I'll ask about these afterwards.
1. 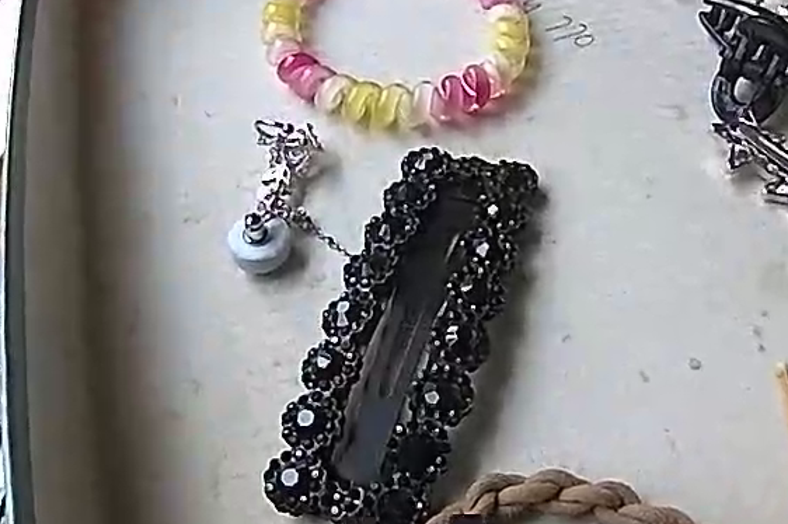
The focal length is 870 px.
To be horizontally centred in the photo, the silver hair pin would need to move right.
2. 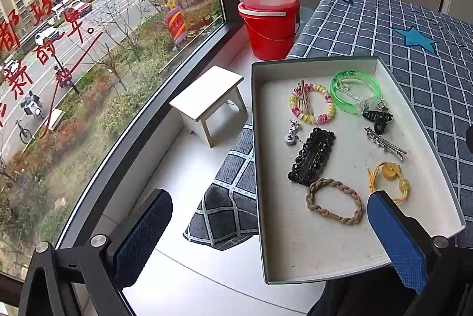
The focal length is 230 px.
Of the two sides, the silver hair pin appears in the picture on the right.
